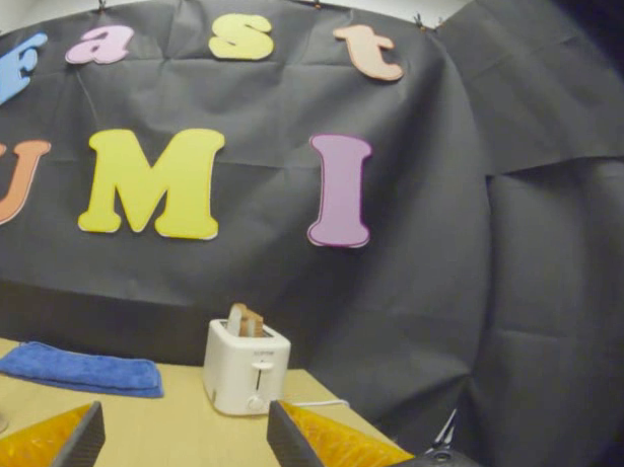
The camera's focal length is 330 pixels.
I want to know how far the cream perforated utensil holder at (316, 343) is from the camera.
This photo doesn't show any cream perforated utensil holder.
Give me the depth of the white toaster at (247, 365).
I'd say 0.485 meters.
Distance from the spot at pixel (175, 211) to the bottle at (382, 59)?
I don't see any bottle in this image.
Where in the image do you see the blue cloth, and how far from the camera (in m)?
(77, 369), 0.478 meters
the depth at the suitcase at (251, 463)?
I don't see a suitcase.
